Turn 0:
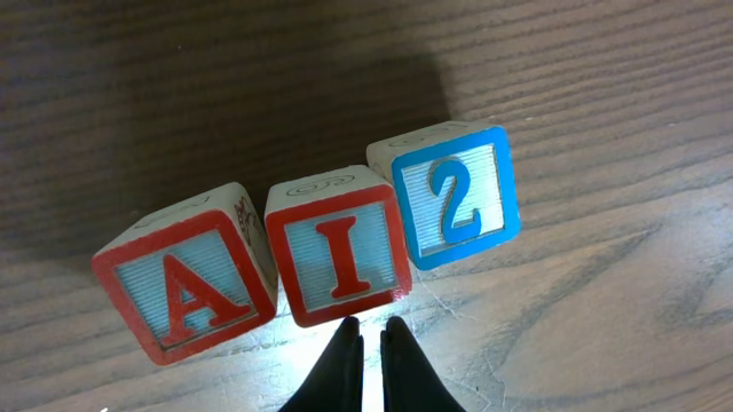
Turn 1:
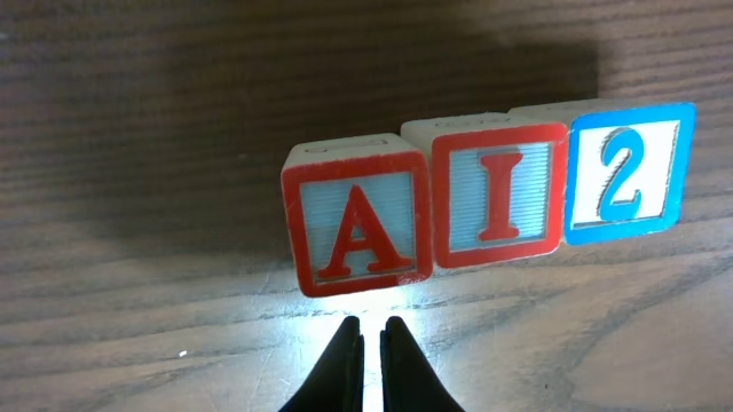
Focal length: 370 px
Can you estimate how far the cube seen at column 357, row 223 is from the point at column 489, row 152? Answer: 3.1 cm
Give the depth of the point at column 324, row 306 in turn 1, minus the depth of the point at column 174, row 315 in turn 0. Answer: 3.5 cm
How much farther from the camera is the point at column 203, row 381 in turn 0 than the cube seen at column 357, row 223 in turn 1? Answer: 4.3 cm
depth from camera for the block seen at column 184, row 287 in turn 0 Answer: 8.0 cm
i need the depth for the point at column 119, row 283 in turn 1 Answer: 10.5 cm
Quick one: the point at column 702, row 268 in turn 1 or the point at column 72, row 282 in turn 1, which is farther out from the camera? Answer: the point at column 702, row 268 in turn 1
